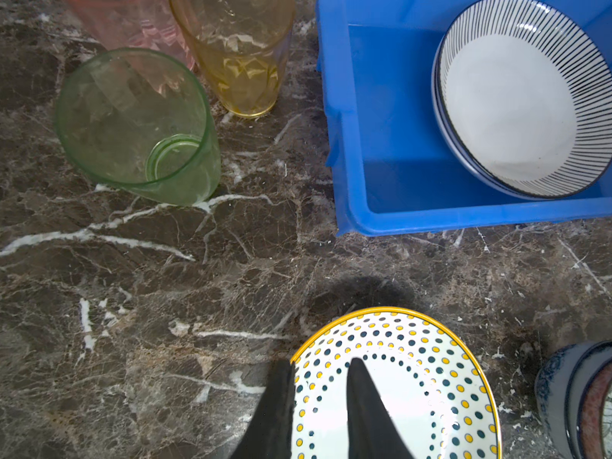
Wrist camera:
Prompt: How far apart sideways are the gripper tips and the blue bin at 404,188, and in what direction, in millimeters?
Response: That's 93 mm to the right.

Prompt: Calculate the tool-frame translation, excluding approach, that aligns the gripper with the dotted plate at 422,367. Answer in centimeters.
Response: Go 10.0 cm to the right and 13.0 cm down.

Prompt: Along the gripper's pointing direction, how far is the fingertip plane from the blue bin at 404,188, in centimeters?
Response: 19.7 cm ahead.

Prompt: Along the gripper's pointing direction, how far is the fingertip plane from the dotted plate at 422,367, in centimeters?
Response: I'd say 10.1 cm.

